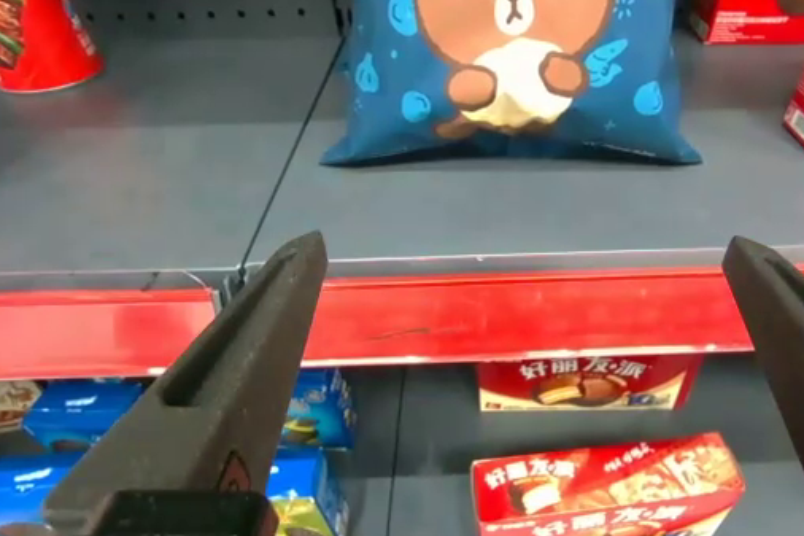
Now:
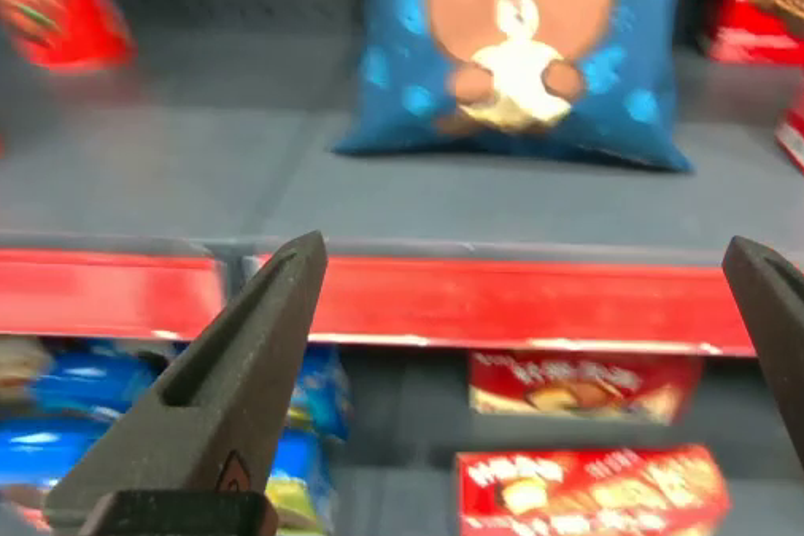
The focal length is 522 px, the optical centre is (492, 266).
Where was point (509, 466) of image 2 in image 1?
[523, 469]
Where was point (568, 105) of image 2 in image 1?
[569, 101]
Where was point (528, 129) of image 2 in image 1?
[527, 128]
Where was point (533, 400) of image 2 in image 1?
[541, 397]
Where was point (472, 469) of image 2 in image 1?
[488, 476]
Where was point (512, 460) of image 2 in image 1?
[527, 463]
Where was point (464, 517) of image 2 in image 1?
[480, 521]
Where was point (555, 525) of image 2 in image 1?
[571, 523]
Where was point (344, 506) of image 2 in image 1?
[353, 516]
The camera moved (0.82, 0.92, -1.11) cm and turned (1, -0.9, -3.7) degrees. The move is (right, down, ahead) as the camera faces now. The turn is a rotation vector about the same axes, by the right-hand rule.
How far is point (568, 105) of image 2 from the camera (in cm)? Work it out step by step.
Match in image 1: (569, 101)
Lens distortion: small
With the camera's turn undone = (569, 101) rotated by (-1, 0.9, 3.7) degrees = (587, 116)
Disparity in x = 587 - 568 = 19 px
Pixels from centre = 587 - 492 = 95 px
Depth = (focal length * move right - pixels from centre * move ahead) / disparity = (522 * 0.82 - 95 * (-1.11)) / 19 = (428.04 - (-105.45)) / 19 = 533.49 / 19 = 28.1 cm
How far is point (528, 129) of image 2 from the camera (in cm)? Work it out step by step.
Match in image 1: (527, 128)
Lens distortion: small
With the camera's turn undone = (527, 128) rotated by (-1, 0.9, 3.7) degrees = (544, 140)
Disparity in x = 544 - 528 = 16 px
Pixels from centre = 544 - 492 = 52 px
Depth = (focal length * move right - pixels from centre * move ahead) / disparity = (522 * 0.82 - 52 * (-1.11)) / 16 = (428.04 - (-57.72)) / 16 = 485.76 / 16 = 30.4 cm
